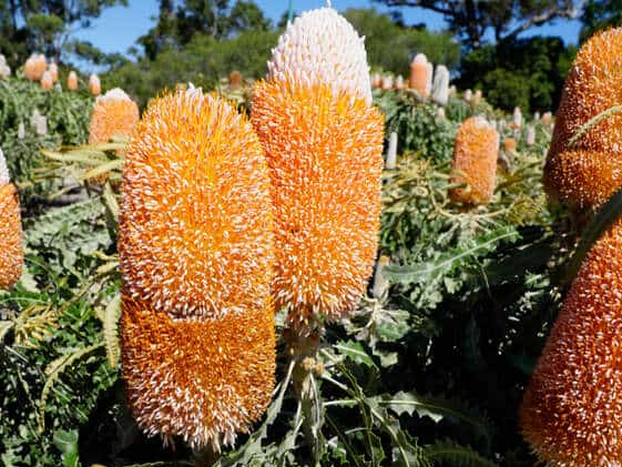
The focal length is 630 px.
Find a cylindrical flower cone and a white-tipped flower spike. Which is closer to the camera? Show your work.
Cylindrical flower cone: pixel (197, 270), depth ≈ 29.0 cm
White-tipped flower spike: pixel (322, 54), depth ≈ 32.6 cm
Comparison: 29.0 < 32.6
Answer: cylindrical flower cone
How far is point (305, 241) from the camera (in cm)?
32.8
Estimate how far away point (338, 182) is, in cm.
32.8
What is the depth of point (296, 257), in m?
0.331
